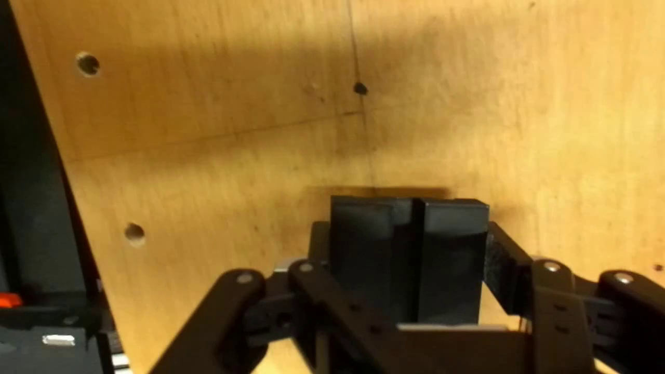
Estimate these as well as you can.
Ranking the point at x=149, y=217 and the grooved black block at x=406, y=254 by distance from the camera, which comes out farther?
I'd go with the point at x=149, y=217.
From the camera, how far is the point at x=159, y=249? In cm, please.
Approximately 18.9 centimeters.
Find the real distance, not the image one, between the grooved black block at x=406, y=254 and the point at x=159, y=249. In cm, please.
About 12.1 centimeters.
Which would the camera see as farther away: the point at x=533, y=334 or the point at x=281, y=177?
The point at x=281, y=177 is the farther one.
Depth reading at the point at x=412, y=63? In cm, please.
Approximately 17.1 centimeters.
